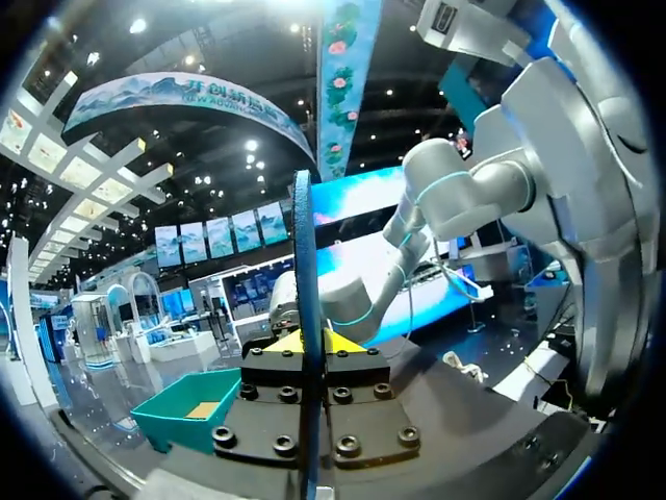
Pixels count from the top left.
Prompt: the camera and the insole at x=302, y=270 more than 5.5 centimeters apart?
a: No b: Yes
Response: b

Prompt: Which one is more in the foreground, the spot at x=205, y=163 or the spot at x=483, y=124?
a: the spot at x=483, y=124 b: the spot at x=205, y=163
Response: a

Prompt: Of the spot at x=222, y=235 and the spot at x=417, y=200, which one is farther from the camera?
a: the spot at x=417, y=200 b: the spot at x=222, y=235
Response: b

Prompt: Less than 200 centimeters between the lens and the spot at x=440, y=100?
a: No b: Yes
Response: a

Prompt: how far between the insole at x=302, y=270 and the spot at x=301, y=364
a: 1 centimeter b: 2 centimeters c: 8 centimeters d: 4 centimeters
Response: d

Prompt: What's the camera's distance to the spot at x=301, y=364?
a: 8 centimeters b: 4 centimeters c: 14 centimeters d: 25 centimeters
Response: a

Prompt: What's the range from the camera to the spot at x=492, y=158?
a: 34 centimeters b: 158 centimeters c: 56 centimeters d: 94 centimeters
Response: a

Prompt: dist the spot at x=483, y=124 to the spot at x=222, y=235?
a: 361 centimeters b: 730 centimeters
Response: b

